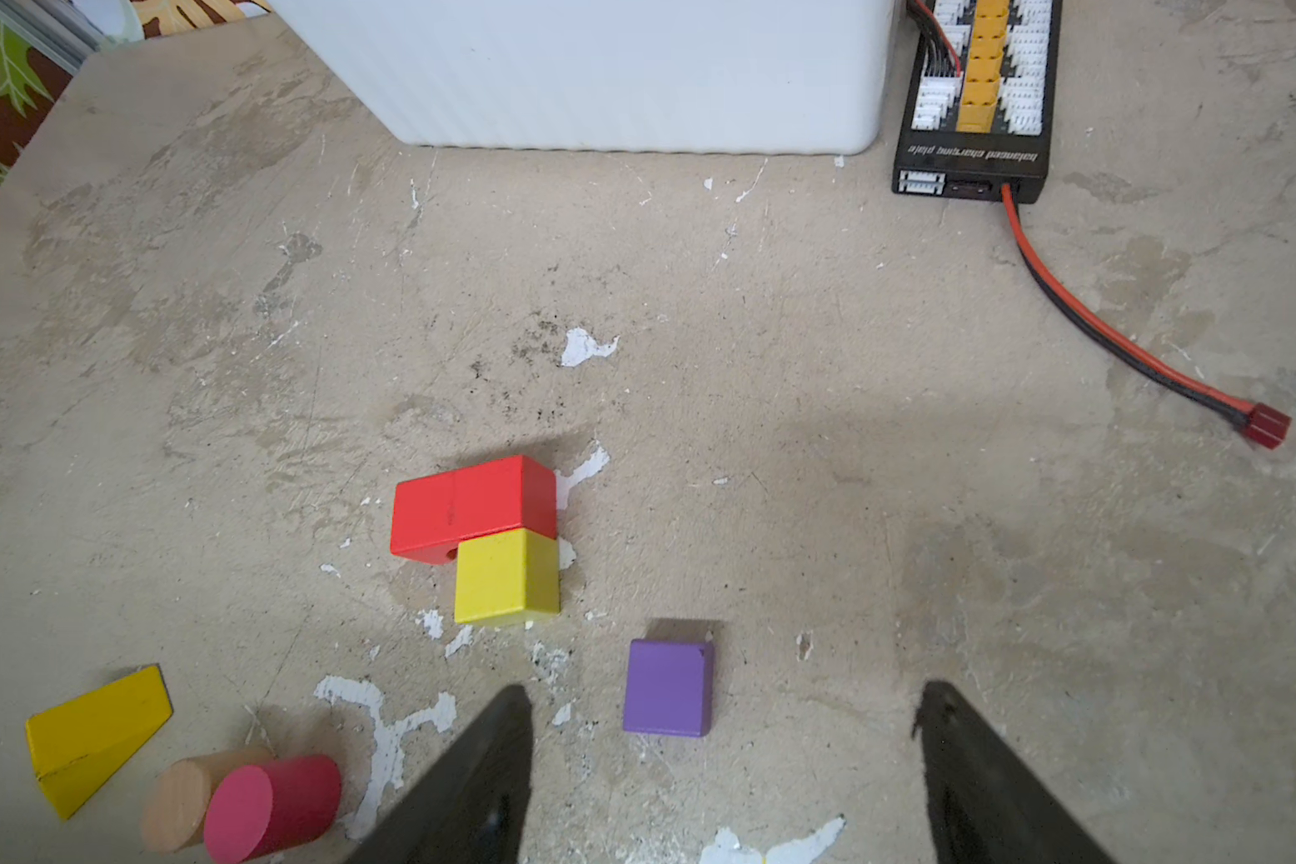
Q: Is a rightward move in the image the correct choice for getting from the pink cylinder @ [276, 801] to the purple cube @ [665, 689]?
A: Yes
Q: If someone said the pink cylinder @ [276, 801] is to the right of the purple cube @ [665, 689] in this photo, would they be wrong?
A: Yes
